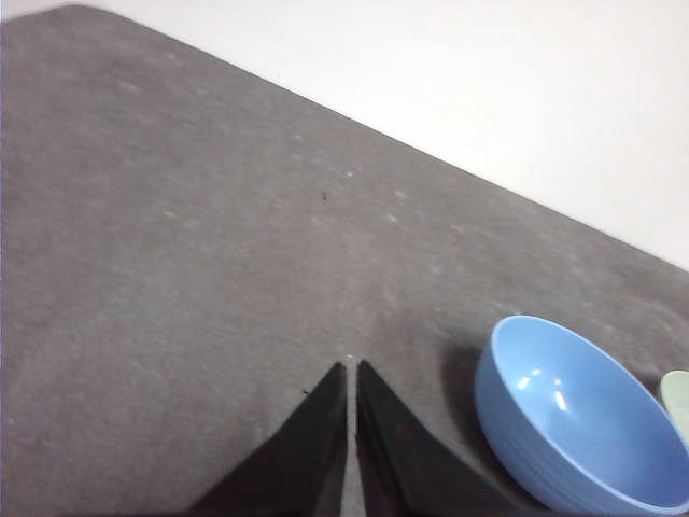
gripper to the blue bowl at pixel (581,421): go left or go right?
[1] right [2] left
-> [1] right
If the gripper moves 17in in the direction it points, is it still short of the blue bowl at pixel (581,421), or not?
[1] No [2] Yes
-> [1] No
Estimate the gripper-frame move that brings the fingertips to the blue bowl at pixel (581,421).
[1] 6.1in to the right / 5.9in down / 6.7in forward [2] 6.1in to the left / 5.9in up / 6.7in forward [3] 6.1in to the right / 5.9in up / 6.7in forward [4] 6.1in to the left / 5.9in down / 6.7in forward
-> [1] 6.1in to the right / 5.9in down / 6.7in forward
